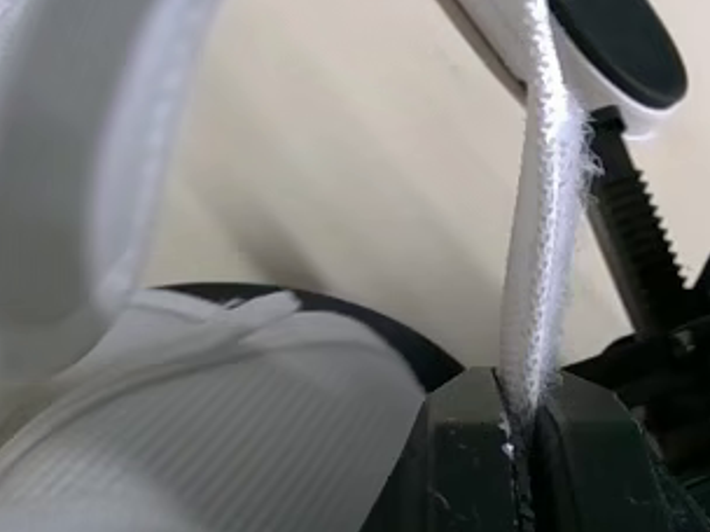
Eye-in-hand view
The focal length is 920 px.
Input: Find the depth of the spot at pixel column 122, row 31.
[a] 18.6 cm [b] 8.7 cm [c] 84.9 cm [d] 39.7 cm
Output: b
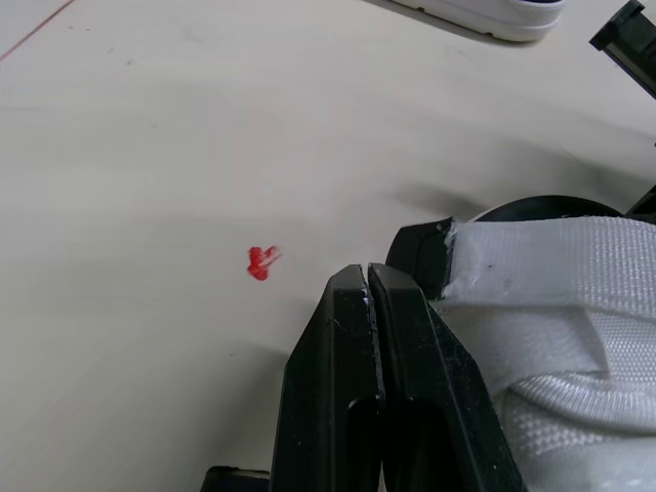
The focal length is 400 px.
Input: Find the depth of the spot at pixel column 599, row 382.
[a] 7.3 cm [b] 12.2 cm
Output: a
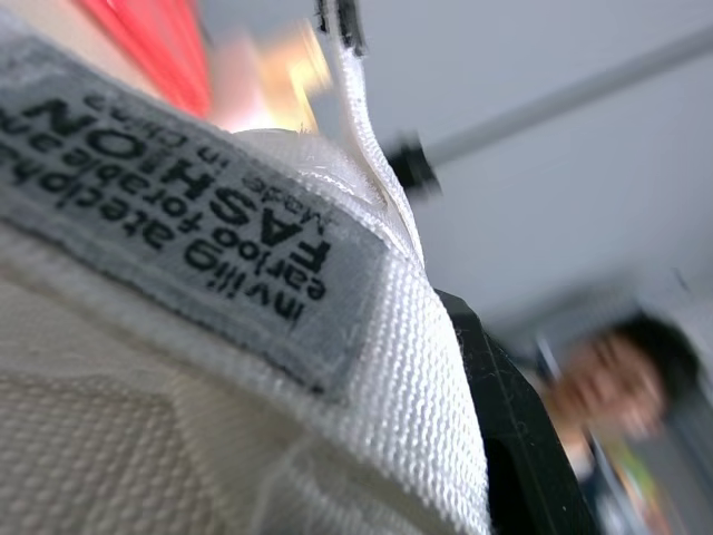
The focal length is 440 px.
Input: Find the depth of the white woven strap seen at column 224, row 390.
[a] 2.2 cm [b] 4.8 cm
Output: b
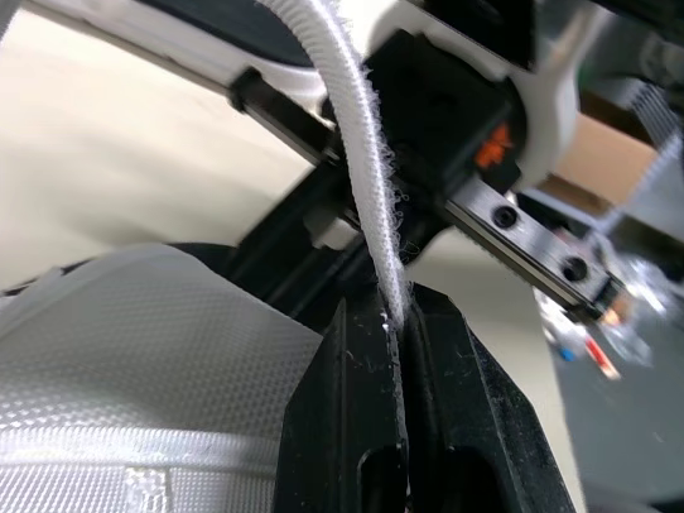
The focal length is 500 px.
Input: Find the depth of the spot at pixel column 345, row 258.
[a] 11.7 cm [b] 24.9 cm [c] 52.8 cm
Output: a
